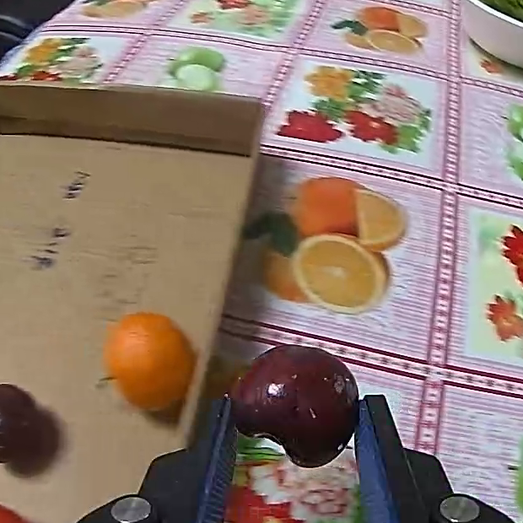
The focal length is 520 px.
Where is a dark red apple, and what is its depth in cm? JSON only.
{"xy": [298, 399], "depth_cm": 11.2}
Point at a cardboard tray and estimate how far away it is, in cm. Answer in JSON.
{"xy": [40, 212], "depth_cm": 25.5}
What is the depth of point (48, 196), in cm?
26.3
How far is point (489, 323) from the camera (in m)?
0.230
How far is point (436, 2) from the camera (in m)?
0.436
